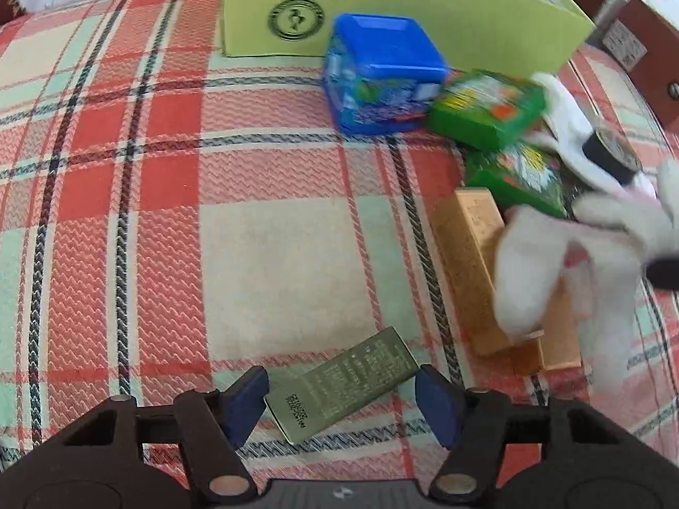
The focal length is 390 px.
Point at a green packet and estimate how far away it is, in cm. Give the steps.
Pixel: (345, 383)
Endpoints: (276, 421), (407, 348)
Apparent size = √((407 - 276)² + (421 - 348)²) = 150 px
Actual size ≈ 5.6 cm
Distance = focal length × actual size / apparent size = 390 × 5.6 / 150 = 14.6 cm
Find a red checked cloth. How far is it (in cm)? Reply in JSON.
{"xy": [155, 217], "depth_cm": 17.5}
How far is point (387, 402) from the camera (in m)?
0.17
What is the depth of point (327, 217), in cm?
19.3
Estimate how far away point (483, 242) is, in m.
0.17
